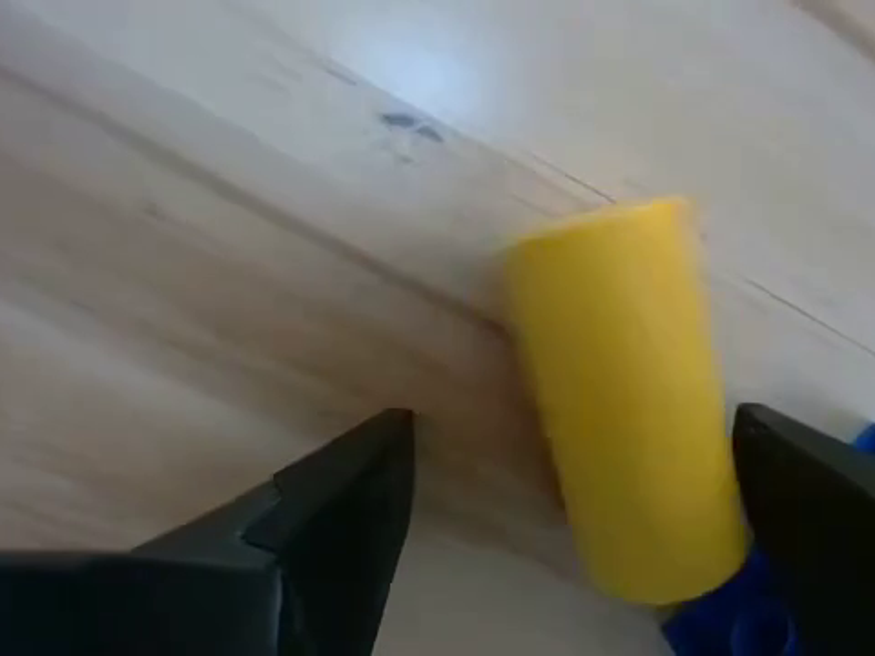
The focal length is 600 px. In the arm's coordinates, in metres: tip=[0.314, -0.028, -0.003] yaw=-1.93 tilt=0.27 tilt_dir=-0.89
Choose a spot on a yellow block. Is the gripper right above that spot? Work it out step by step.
Yellow block: at (631, 394)
Spot straight below the gripper: (573, 433)
Offset right in the image ≈ 0.004 m
Offset up in the image ≈ 0.011 m
Image right, in the arm's axes = (cos(yaw), sin(yaw)) = (cos(-1.93), sin(-1.93)) = (-0.352, -0.936)
Image up, in the arm's axes = (-sin(yaw), cos(yaw)) = (0.936, -0.352)
Move = offset right × image right + offset up × image up = 0.004 × (-0.352, -0.936) + 0.011 × (0.936, -0.352) = (0.009, -0.008) m
New position = tip + move = (0.314, -0.028) + (0.009, -0.008) = (0.323, -0.036) m
Distance to move = √(0.009² + (-0.008)²) = 0.012 m
Lined up (within 0.02 m)? 0.012 < 0.02, so yes
